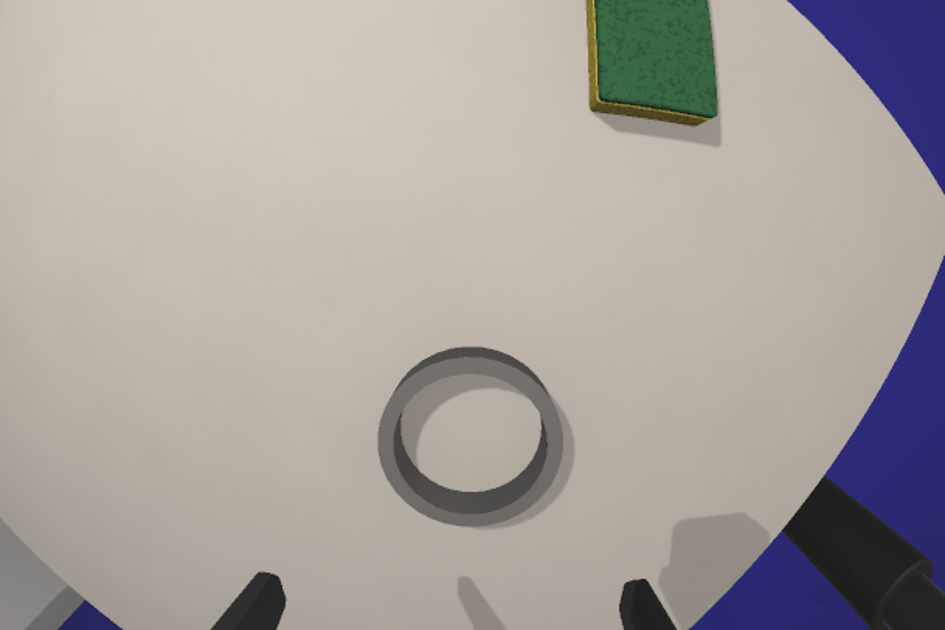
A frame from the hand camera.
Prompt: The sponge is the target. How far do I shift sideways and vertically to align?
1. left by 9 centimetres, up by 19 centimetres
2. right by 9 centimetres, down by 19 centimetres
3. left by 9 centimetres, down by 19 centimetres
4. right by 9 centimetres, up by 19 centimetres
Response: 4

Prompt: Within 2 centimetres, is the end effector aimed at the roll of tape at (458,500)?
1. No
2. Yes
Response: 1

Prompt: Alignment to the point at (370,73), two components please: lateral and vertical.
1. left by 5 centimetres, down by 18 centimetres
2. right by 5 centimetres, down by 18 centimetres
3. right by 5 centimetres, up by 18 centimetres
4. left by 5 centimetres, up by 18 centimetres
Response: 4

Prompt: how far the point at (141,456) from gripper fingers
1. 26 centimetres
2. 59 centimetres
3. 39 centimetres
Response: 1

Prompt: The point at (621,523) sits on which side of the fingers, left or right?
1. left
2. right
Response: 2

